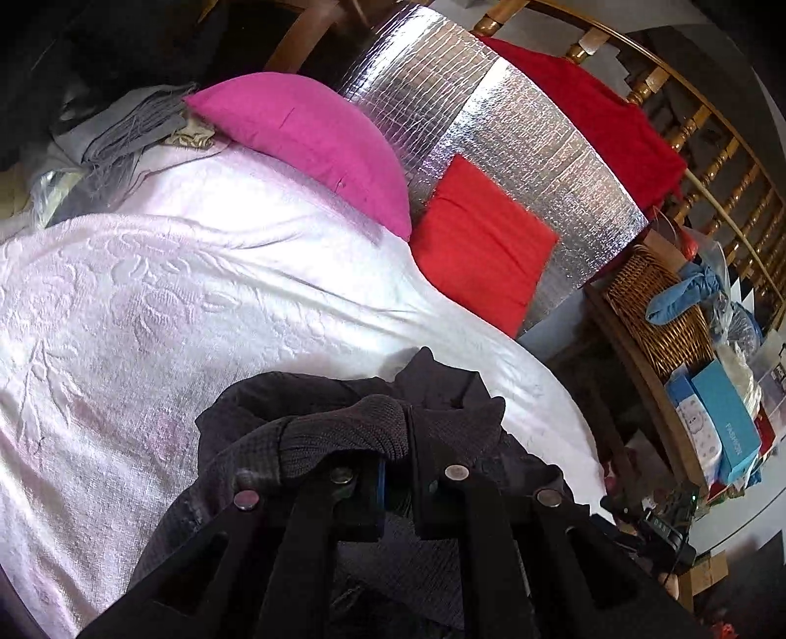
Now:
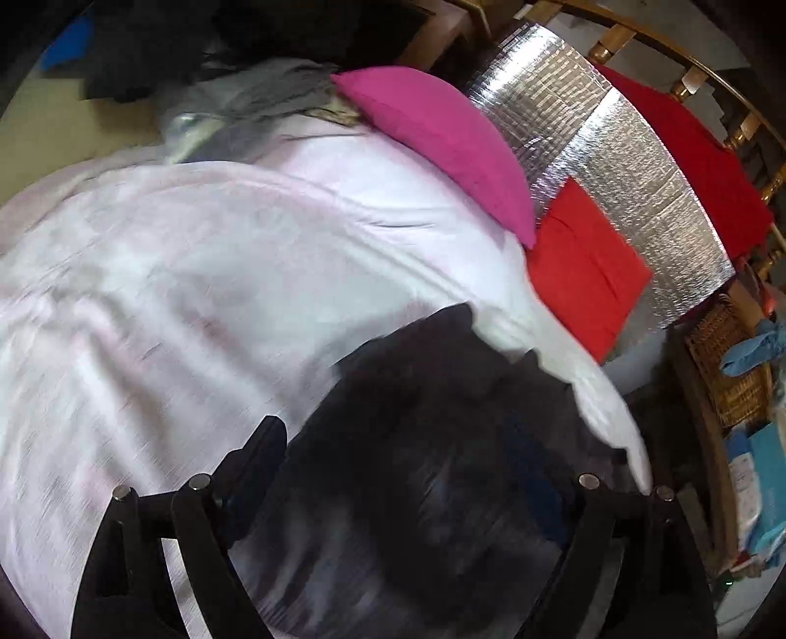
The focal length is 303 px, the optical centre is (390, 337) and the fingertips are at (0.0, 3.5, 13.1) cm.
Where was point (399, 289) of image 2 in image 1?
[266, 314]
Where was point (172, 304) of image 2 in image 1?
[50, 388]
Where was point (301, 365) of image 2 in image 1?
[166, 427]
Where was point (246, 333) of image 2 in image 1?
[113, 403]
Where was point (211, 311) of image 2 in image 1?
[82, 388]
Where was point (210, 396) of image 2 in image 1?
[93, 478]
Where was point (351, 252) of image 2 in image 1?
[211, 286]
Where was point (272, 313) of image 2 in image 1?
[133, 377]
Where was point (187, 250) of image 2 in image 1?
[56, 325]
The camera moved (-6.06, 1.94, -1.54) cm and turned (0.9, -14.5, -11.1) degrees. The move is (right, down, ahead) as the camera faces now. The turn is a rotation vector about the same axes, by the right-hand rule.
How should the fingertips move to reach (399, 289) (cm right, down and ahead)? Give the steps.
Match in image 1: (266, 314)
Lens distortion: too large to triangulate
Depth by eye ≈ 33.9 cm
Right of the camera = (x - centre x) × depth / focal length = (399 - 390) × 33.9 / 303 = 1.0 cm
Down from the camera = (y - centre y) × depth / focal length = (289 - 337) × 33.9 / 303 = -5.4 cm
Offset = (right, down, depth) - fingertips = (1.0, -5.4, 33.9) - (0.0, 3.5, 13.1) = (1.0, -8.9, 20.8) cm
If I closed now, would that point be between the fingertips? no
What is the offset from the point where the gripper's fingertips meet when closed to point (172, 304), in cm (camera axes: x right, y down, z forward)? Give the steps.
Match in image 1: (50, 388)
Lens distortion: large, but it has little effect on this depth
Corrected for the turn = (50, 388) rotated by (-0.9, 14.5, 11.1) degrees = (184, 335)
Disparity in y = 335 - 304 = 31 px
Pixels from centre = 335 - 337 = -2 px
Depth = (focal length × move down - pixels from centre × move ahead) / disparity = (303 × 1.94 - (-2) × (-1.54)) / 31 = (587.82 - 3.08) / 31 = 584.74 / 31 = 18.9 cm
Right of the camera ≈ -16.9 cm
Down from the camera ≈ -2.6 cm
Offset = (right, down, depth) - fingertips = (-16.9, -2.6, 18.9) - (0.0, 3.5, 13.1) = (-16.9, -6.1, 5.8) cm
If I closed now, would that point be between the fingertips? no
